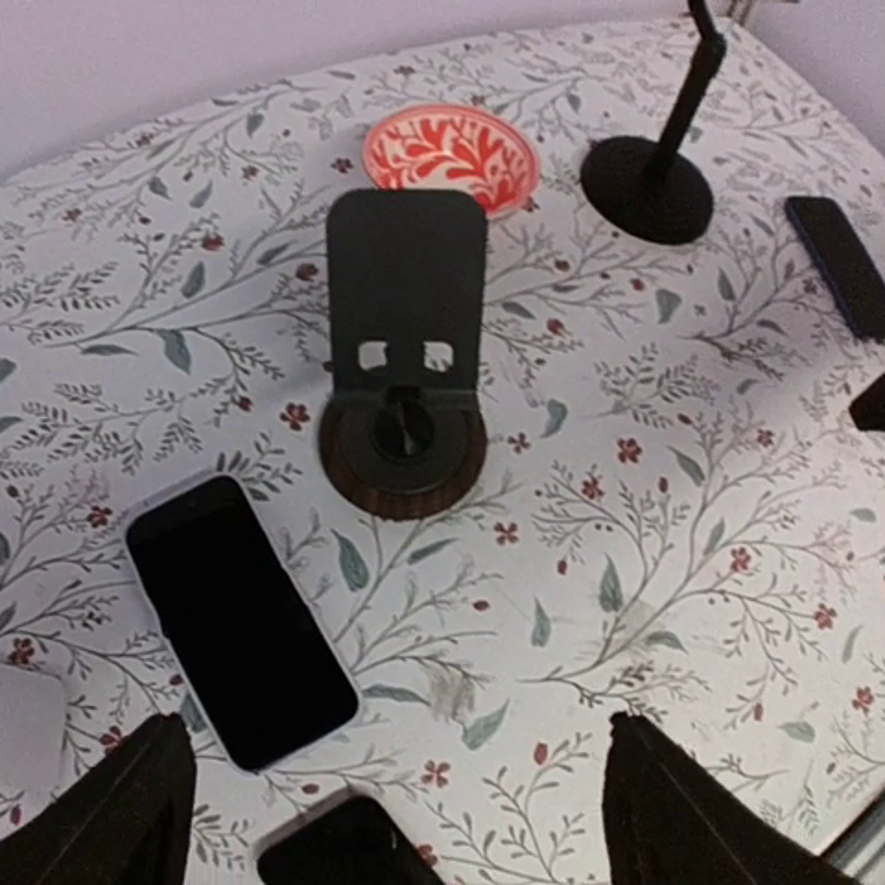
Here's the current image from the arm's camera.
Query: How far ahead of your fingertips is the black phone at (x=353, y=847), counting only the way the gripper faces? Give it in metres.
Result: Estimated 0.085 metres.
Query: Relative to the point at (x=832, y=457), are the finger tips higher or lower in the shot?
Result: The finger tips are lower in the shot.
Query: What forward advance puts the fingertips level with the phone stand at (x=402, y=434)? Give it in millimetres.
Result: 246 millimetres more.
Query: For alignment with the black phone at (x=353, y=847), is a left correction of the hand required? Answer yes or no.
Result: Yes
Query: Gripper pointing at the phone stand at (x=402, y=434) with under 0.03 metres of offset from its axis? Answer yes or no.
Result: No
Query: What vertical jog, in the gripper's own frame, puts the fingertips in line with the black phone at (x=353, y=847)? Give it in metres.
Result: It's 0.204 metres down in the gripper's frame.
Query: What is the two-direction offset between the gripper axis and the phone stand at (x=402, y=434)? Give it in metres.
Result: It's 0.003 metres right and 0.060 metres down in the gripper's frame.
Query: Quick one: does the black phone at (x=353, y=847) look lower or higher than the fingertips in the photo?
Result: The black phone at (x=353, y=847) is lower in the photo.
